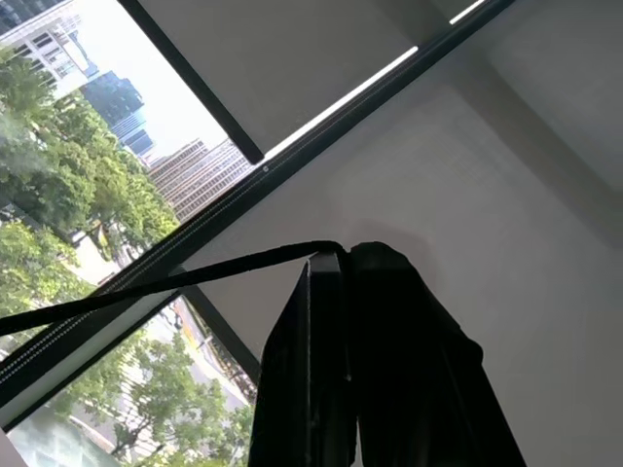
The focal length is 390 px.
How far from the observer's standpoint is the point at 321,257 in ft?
0.289

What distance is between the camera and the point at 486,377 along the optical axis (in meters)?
0.063

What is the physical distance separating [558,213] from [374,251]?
0.909 m

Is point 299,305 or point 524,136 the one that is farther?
point 524,136

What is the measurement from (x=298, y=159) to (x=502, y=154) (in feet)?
1.457

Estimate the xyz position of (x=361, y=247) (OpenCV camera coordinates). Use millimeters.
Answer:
(13, 4, 92)

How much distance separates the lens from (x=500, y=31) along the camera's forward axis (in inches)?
33.70

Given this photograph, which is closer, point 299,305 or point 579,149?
point 299,305

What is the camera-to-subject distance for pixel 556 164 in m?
0.838

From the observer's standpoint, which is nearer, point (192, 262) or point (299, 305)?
point (299, 305)

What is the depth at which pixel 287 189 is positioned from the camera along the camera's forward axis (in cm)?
77.3

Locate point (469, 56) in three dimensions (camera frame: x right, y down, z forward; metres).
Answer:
(0.361, -0.388, 0.846)

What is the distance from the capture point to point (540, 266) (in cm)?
80.5

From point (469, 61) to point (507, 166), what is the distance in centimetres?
24.6

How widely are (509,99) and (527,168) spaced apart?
0.158 m

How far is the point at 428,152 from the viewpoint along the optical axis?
0.818m

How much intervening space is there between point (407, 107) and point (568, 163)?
37.7cm

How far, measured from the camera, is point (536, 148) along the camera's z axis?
838 mm

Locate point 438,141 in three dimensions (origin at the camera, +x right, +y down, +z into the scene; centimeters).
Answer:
(28.3, -19.4, 82.2)

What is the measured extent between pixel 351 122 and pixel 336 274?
762 mm

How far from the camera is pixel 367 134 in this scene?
809mm
